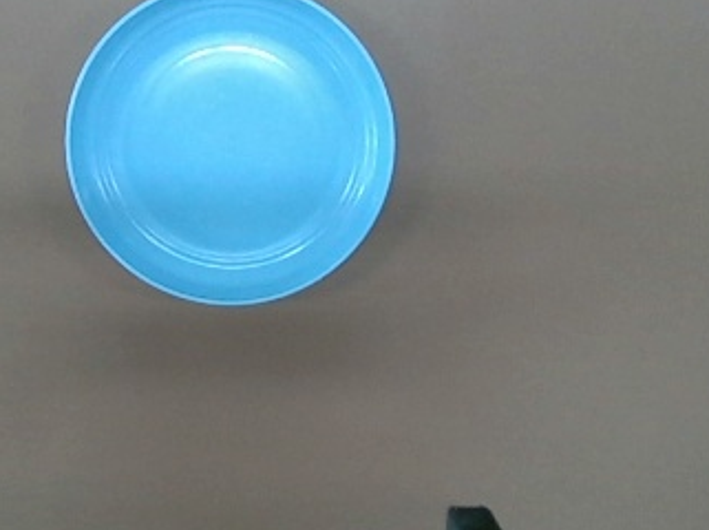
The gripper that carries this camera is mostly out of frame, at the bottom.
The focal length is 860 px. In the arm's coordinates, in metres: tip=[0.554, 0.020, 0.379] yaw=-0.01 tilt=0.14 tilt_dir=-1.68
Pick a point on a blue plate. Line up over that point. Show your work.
Blue plate: at (230, 124)
Where the gripper would land: (241, 162)
Offset right in the picture ≈ -0.006 m
Offset up in the picture ≈ 0.023 m
Picture right, in the arm's axes = (cos(yaw), sin(yaw)) = (cos(-0.01), sin(-0.01)) = (1.000, -0.010)
Picture up, in the arm's axes = (-sin(yaw), cos(yaw)) = (0.010, 1.000)
Move = offset right * picture right + offset up * picture up = -0.006 * (1.000, -0.010) + 0.023 * (0.010, 1.000) = (-0.006, 0.023) m
Target = tip + move = (0.554, 0.020) + (-0.006, 0.023) = (0.548, 0.043) m
Distance to move = sqrt((-0.006)^2 + 0.023^2) = 0.024 m
Lined up to begin with (within 0.02 m)? 0.024 >= 0.02, so no
